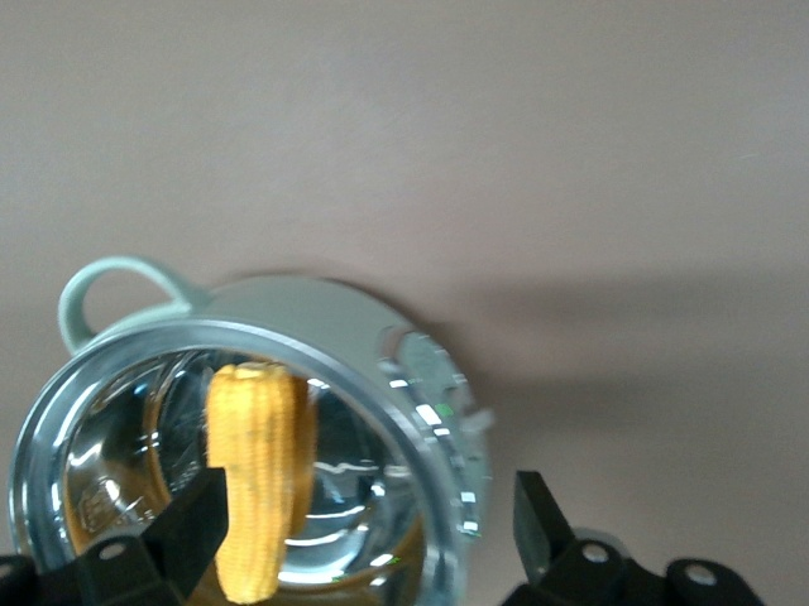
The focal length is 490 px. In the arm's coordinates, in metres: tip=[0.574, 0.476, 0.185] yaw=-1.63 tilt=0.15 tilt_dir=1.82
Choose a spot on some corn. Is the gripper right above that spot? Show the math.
Corn: at (257, 409)
Where the gripper would land: (400, 418)
Offset right in the image ≈ -0.085 m
Offset up in the image ≈ -0.013 m
Image right, in the arm's axes = (cos(yaw), sin(yaw)) = (cos(-1.63), sin(-1.63)) = (-0.059, -0.998)
Image up, in the arm's axes = (-sin(yaw), cos(yaw)) = (0.998, -0.059)
Move = offset right × image right + offset up × image up = -0.085 × (-0.059, -0.998) + (-0.013) × (0.998, -0.059) = (-0.008, 0.086) m
New position = tip + move = (0.574, 0.476) + (-0.008, 0.086) = (0.566, 0.562) m
Length of the move = √((-0.008)² + 0.086²) = 0.086 m
Lined up (within 0.02 m)? 0.086 ≥ 0.02, so no
